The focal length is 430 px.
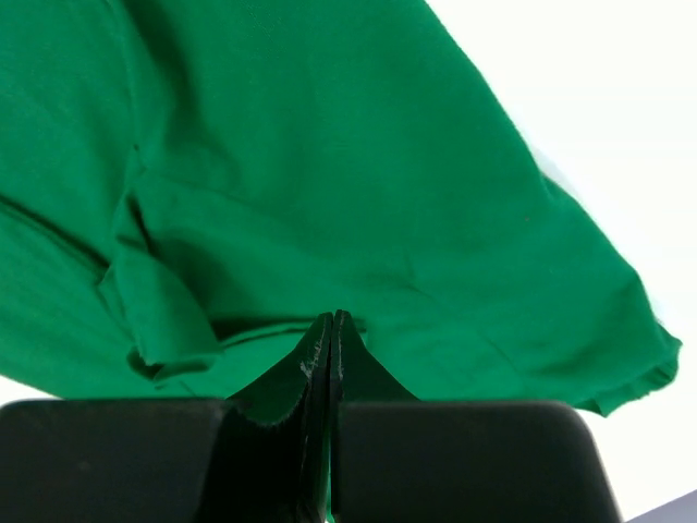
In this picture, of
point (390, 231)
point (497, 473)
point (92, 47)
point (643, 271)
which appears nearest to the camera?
point (497, 473)

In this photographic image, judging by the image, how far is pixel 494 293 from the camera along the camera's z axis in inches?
7.12

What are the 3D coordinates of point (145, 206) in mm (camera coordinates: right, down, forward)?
(-74, -21, 155)

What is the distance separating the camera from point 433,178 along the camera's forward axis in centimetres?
15.4

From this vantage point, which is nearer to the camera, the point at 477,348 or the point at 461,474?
the point at 461,474

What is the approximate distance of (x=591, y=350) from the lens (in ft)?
0.657

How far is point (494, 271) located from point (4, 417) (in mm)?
164

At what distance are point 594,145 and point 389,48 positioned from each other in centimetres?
8.3

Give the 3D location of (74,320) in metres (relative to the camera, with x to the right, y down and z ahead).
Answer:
(-0.121, 0.025, 0.187)

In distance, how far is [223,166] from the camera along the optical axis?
0.149 metres

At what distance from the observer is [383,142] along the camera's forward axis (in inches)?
5.77

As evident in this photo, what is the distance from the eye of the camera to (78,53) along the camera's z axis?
130 millimetres

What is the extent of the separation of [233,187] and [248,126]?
0.074 feet

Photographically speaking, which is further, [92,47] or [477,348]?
[477,348]

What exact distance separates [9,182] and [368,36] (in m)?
0.135

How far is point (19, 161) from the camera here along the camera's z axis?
148 millimetres

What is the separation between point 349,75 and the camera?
13.6 centimetres

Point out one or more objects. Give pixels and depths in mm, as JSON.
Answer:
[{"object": "green cloth", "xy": [327, 163], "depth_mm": 151}]
